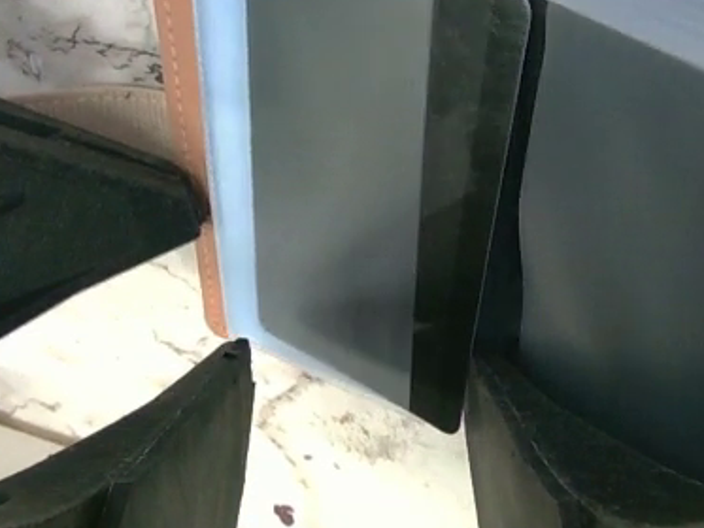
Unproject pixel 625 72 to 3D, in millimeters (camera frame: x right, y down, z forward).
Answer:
(36, -25, 95)

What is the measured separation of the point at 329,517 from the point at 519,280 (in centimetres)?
11.7

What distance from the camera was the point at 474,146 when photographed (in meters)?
0.114

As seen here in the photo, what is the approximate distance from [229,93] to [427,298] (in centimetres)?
5.5

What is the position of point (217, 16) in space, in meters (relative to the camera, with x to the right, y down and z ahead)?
(-0.025, -0.046, 0.137)

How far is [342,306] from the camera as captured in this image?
15.0cm

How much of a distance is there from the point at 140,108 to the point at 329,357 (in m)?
0.070

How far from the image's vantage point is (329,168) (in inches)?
5.35

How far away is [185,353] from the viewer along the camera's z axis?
0.674 ft

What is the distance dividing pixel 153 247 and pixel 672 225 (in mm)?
106

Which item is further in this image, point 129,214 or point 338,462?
point 338,462

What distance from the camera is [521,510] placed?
0.085 metres

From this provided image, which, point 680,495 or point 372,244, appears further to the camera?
point 372,244

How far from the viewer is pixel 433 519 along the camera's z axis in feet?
0.612

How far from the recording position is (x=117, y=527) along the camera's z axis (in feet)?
0.249

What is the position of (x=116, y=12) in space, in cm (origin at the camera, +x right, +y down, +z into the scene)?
(-5.0, -5.3, 15.9)

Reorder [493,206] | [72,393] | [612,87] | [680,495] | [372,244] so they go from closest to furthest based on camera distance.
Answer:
1. [680,495]
2. [612,87]
3. [493,206]
4. [372,244]
5. [72,393]

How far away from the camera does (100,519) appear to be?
0.074 metres

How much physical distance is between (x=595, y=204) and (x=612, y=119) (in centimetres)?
1.3

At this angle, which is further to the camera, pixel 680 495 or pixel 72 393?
pixel 72 393

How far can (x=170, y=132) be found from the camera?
0.162m

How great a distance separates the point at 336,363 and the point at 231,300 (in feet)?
0.103

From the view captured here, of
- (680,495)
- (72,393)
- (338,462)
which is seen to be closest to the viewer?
(680,495)
